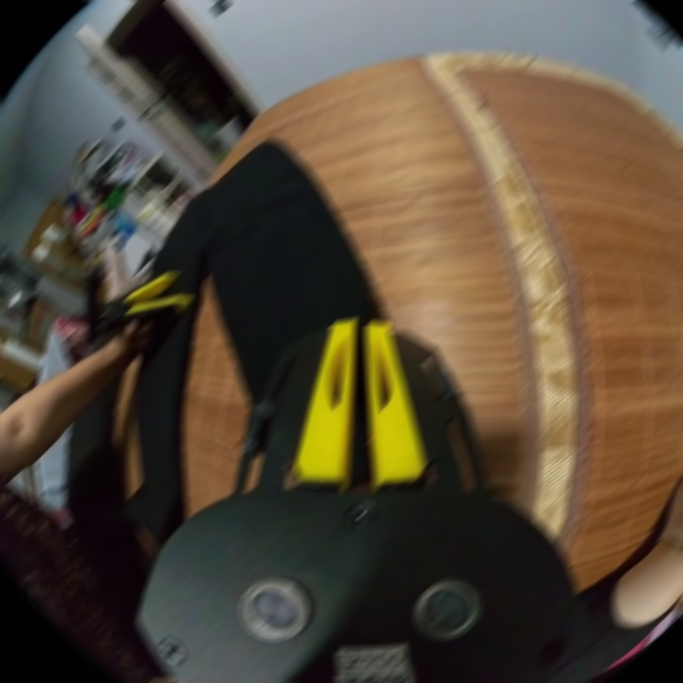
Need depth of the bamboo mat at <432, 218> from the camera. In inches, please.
10.1
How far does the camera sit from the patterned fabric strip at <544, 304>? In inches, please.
6.8
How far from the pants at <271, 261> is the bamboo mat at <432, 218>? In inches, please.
9.1
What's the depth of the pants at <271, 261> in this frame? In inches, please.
13.2
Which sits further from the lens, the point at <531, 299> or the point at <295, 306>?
point at <295, 306>
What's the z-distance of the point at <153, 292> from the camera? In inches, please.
17.4
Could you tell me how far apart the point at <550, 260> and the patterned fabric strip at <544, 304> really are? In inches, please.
2.2
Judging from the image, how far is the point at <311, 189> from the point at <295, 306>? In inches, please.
9.1
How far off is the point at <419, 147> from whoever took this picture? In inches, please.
12.2
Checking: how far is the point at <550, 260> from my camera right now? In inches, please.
7.0
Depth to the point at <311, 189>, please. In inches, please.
14.2
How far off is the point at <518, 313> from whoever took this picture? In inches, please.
7.2
